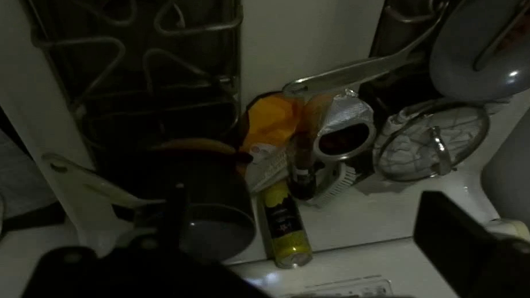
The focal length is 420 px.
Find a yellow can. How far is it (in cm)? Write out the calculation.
Position in the image: (290, 245)
Edge pixels: (269, 230), (301, 220)
Span in the image = sqrt((301 - 269)**2 + (230 - 220)**2) = 34 px
Physical span ~ 5.4 cm
Distance from the camera = focal length * physical span / span in the image = 420 * 5.4 / 34 = 66.7 cm
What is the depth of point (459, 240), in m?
0.131
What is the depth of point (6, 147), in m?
0.795
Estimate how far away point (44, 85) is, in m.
0.492
